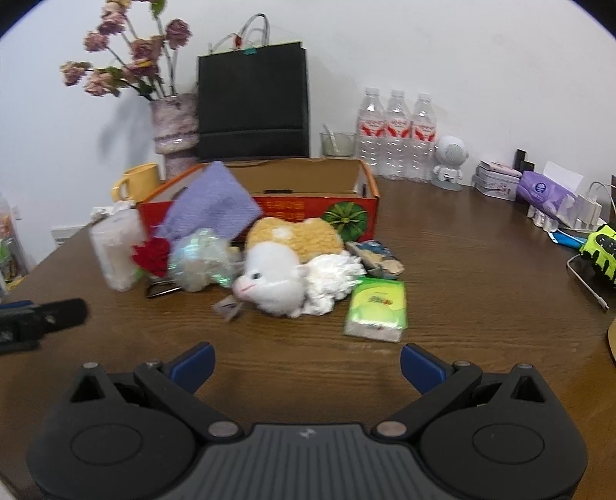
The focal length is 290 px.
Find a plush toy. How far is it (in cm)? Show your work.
Position in the image: (311, 238)
Opposite edges: (246, 239), (342, 241)
Span in pixels = sqrt((342 - 246)^2 + (241 - 239)^2) = 96 px
True span: about 10.4 cm
Distance from the camera = focal length * true span / span in pixels = 290 * 10.4 / 96 = 31.4 cm
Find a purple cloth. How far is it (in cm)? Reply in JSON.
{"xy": [216, 204], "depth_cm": 33.1}
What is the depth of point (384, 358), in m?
0.226
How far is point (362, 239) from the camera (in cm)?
36.2
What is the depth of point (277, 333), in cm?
25.3
